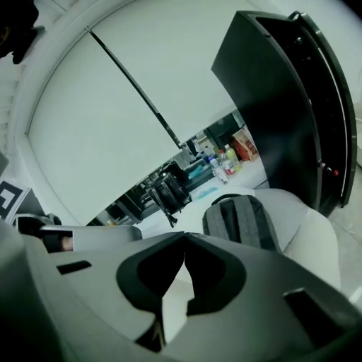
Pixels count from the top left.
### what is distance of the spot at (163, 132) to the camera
71.6 cm

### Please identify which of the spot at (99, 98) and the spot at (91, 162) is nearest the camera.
the spot at (99, 98)

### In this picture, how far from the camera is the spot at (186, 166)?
145.0 cm

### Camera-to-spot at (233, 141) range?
101.4 cm

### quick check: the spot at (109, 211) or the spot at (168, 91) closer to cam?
the spot at (168, 91)

